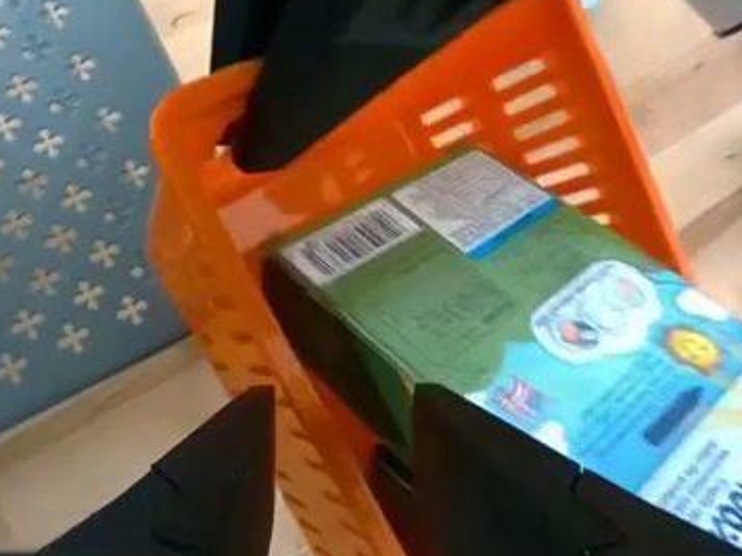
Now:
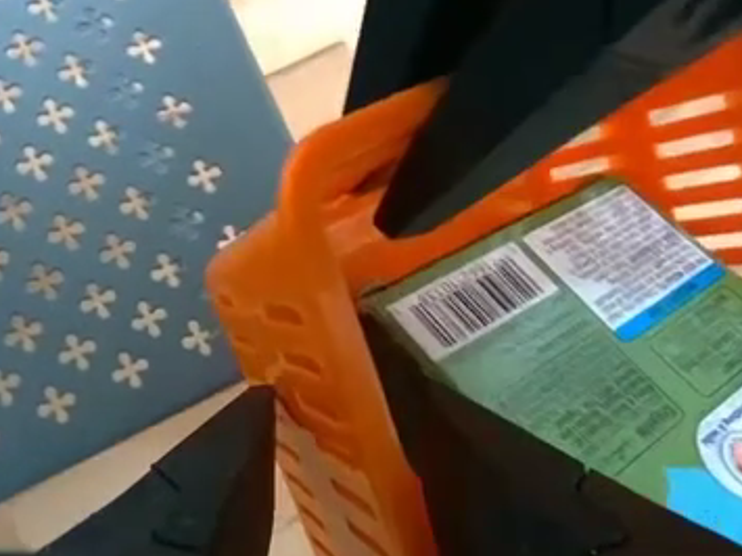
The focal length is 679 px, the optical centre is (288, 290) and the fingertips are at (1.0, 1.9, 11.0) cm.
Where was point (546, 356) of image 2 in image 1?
[409, 275]
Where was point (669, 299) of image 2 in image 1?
[512, 227]
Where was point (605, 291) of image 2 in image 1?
[459, 226]
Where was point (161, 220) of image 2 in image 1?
[98, 211]
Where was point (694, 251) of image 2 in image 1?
[534, 191]
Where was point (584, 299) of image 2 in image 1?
[441, 234]
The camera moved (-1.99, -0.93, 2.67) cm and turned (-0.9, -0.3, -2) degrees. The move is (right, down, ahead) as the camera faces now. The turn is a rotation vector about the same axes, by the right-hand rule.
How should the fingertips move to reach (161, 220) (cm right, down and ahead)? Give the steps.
Same point in image 1: (98, 211)
Lens distortion: small
Corrected for the turn = (98, 211) rotated by (0.9, 0.3, 2) degrees = (105, 194)
Parallax in x = 105 - 161 = -56 px
Pixels from centre = 105 - 288 = -183 px
Depth = (focal length * move right - pixels from centre * move ahead) / parallax = (679 * (-1.99) - (-183) * 2.67) / (-56) = (-1351.21 - (-488.61)) / (-56) = -862.6 / (-56) = 15.4 cm
Right of the camera = (x - centre x) * depth / focal length = (161 - 288) * 15.4 / 679 = -2.9 cm
Down from the camera = (y - centre y) * depth / focal length = (220 - 290) * 15.4 / 679 = -1.6 cm
Offset = (right, down, depth) - fingertips = (-2.9, -1.6, 15.4) - (1.0, 1.9, 11.0) = (-3.9, -3.5, 4.4) cm
If I closed now, would that point be between the fingertips? no
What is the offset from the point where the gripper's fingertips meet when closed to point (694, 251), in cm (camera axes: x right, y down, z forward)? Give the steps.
Same point in image 1: (534, 191)
Lens distortion: small
Corrected for the turn = (534, 191) rotated by (0.9, 0.3, 2) degrees = (542, 189)
Parallax in x = 542 - 694 = -152 px
Pixels from centre = 542 - 288 = 254 px
Depth = (focal length * move right - pixels from centre * move ahead) / parallax = (679 * (-1.99) - 254 * 2.67) / (-152) = (-1351.21 - 678.18) / (-152) = -2029.39 / (-152) = 13.4 cm
Right of the camera = (x - centre x) * depth / focal length = (694 - 288) * 13.4 / 679 = 8.0 cm
Down from the camera = (y - centre y) * depth / focal length = (251 - 290) * 13.4 / 679 = -0.8 cm
Offset = (right, down, depth) - fingertips = (8.0, -0.8, 13.4) - (1.0, 1.9, 11.0) = (7.0, -2.7, 2.4) cm
If I closed now, would that point be between the fingertips? no
